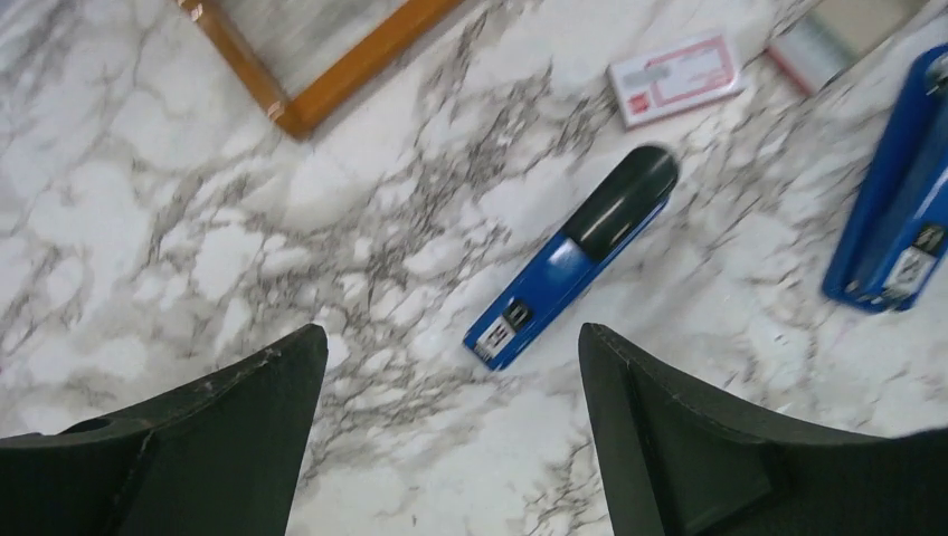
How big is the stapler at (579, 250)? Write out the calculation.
Real size ~ 14.1 cm
Edges: (478, 356), (671, 154)
Apparent size = sqrt((671 - 478)**2 + (356 - 154)**2) = 279 px
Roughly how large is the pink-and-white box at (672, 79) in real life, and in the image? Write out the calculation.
Real size ~ 7.0 cm
Edges: (617, 98), (738, 57)
Apparent size = sqrt((738 - 617)**2 + (98 - 57)**2) = 128 px
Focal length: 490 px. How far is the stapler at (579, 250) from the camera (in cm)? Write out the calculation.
Depth = focal length * real size / apparent size = 490 * 14.1 / 279 = 24.8 cm
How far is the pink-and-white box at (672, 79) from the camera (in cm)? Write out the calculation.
Depth = focal length * real size / apparent size = 490 * 7.0 / 128 = 26.8 cm
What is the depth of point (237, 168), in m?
0.33
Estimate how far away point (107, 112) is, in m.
0.34
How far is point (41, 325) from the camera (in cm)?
34.3
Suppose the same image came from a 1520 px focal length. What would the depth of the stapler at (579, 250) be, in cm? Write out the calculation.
Depth = focal length * real size / apparent size = 1520 * 14.1 / 279 = 76.8 cm
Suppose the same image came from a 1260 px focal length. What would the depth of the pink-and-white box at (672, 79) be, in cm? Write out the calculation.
Depth = focal length * real size / apparent size = 1260 * 7.0 / 128 = 68.9 cm
